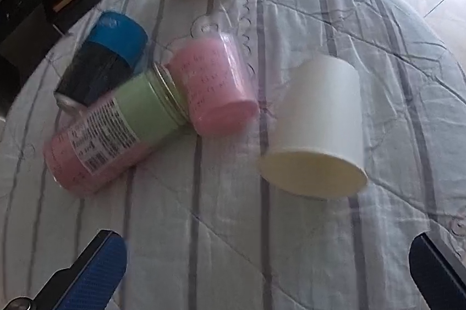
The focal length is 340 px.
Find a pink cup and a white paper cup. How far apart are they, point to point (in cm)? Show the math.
Pink cup: pixel (209, 66), depth ≈ 26.3 cm
White paper cup: pixel (316, 145), depth ≈ 19.7 cm
Offset in the image plane ≈ 9.6 cm
Depth offset = 26.3 - 19.7 = 6.6 cm
Straight-line distance = √(offset in the image plane² + depth offset²) = √(9.6² + 6.6²) = 11.6 cm
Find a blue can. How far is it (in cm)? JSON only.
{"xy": [105, 61], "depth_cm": 30.9}
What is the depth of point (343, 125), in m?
0.211
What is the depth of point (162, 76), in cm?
26.5
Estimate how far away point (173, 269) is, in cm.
25.4
